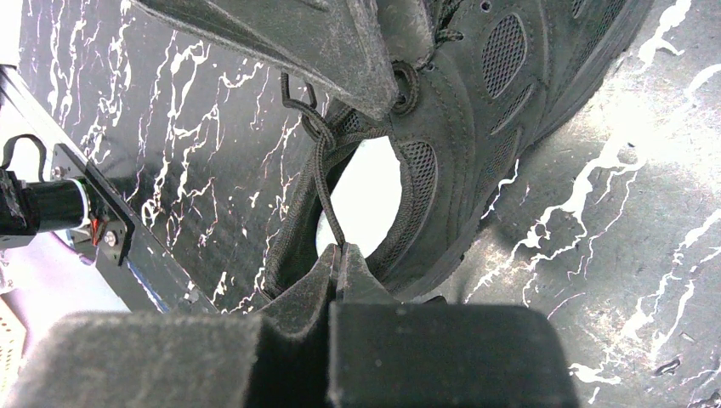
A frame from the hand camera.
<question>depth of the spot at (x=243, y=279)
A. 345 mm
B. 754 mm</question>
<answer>A</answer>
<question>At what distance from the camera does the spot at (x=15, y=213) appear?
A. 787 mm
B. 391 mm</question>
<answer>B</answer>
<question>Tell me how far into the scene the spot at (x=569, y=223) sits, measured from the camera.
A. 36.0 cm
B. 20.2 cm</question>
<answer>B</answer>
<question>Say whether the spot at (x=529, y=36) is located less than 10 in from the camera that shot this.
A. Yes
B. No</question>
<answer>A</answer>
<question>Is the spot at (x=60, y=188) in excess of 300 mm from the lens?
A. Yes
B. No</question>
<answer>A</answer>
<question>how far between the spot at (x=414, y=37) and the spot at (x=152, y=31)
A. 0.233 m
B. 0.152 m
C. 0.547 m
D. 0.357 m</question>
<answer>D</answer>
